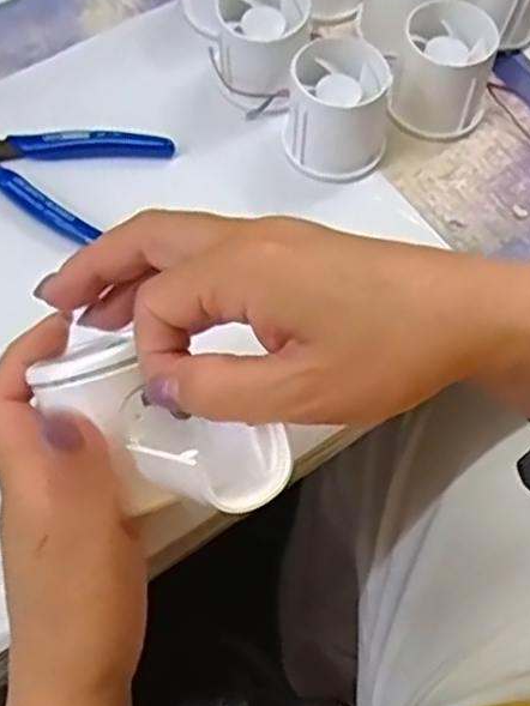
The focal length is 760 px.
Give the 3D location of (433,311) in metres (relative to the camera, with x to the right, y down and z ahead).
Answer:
(0.050, -0.012, 0.226)

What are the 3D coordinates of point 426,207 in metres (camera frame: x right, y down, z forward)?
(0.090, -0.080, 0.426)

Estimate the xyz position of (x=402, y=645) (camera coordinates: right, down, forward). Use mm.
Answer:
(90, 191, 482)

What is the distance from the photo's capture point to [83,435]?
248 mm

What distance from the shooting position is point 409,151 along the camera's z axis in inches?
17.49

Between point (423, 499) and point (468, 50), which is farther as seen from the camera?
point (423, 499)

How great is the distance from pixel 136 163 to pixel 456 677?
0.359 m

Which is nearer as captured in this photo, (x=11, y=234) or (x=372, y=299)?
(x=372, y=299)

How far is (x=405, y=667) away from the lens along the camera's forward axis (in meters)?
0.476

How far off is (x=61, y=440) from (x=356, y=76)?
0.278 meters

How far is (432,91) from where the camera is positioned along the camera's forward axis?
16.81 inches

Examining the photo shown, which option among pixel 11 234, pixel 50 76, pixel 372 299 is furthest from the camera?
pixel 50 76

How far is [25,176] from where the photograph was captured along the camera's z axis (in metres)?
0.430

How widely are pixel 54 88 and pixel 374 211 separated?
19.8 cm

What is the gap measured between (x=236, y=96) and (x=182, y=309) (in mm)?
247

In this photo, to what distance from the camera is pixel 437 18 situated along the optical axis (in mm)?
438

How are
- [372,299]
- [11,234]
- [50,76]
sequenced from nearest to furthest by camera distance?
[372,299], [11,234], [50,76]

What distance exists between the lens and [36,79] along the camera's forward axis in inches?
18.36

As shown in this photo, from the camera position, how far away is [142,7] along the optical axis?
501 mm

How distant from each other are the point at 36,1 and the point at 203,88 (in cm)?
13.2

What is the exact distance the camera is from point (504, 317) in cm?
22.7

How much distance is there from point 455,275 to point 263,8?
0.886ft

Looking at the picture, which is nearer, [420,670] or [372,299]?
[372,299]
